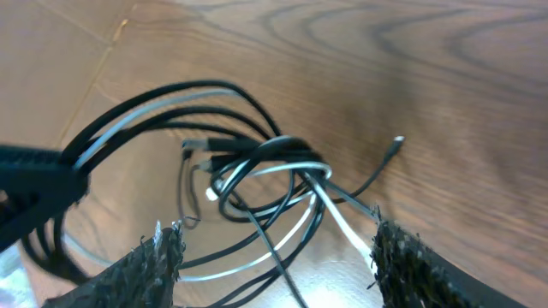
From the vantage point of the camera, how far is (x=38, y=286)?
1.945 ft

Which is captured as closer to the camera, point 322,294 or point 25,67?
point 322,294

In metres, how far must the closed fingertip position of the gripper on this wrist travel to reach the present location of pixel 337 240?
0.226

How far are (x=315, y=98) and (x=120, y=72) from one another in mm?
562

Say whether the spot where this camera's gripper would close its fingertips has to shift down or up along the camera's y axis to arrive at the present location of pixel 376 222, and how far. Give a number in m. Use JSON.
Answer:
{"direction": "down", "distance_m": 0.036}

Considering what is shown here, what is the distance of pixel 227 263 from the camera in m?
0.364

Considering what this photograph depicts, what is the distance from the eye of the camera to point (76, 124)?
29.23 inches

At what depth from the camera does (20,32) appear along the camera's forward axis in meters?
0.646

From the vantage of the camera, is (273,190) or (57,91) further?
(57,91)

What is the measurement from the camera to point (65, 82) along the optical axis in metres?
0.740

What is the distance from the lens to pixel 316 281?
29.9cm

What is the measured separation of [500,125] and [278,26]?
0.329 meters

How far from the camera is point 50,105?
2.412 ft

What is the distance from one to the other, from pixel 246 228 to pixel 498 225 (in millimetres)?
265

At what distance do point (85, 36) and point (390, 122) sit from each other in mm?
809

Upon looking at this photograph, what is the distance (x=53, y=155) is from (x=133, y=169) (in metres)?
0.446

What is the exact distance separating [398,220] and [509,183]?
0.320 ft

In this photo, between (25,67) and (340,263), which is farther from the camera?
(25,67)

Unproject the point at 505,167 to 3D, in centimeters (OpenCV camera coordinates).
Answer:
(20.8, 1.3, 24.4)

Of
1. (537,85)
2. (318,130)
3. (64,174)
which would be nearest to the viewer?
(64,174)

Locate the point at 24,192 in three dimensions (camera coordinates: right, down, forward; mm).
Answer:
(-100, 16, 111)

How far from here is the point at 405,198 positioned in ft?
0.914

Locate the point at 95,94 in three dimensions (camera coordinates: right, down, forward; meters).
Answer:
(-0.470, -0.156, 0.737)

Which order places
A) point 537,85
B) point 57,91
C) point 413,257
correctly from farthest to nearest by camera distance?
point 57,91, point 537,85, point 413,257

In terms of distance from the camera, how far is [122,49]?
73.1 cm

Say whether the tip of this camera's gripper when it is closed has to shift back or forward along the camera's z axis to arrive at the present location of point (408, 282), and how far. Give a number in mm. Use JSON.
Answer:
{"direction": "back", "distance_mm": 25}

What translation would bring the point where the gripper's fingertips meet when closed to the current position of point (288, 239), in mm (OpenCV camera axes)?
(21, 69, 235)
